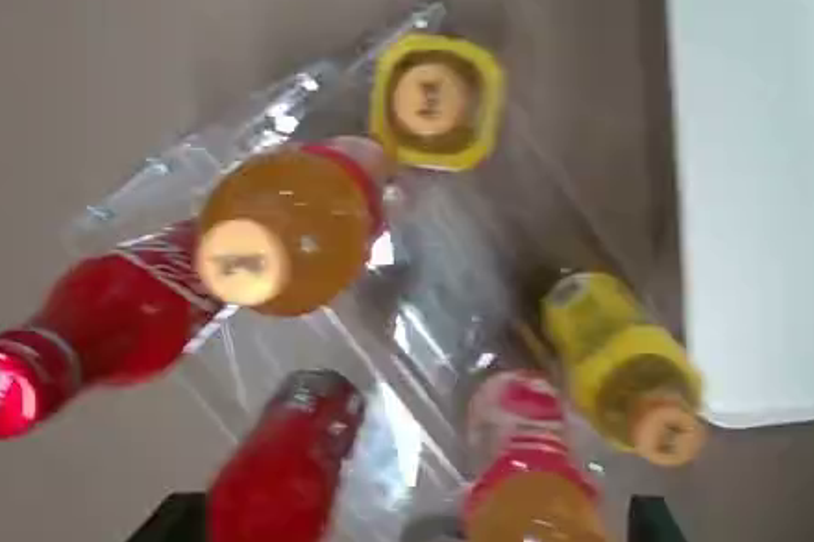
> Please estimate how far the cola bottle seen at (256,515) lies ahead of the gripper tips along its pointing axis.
about 10.1 centimeters
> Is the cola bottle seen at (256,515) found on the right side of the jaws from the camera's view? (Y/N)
N
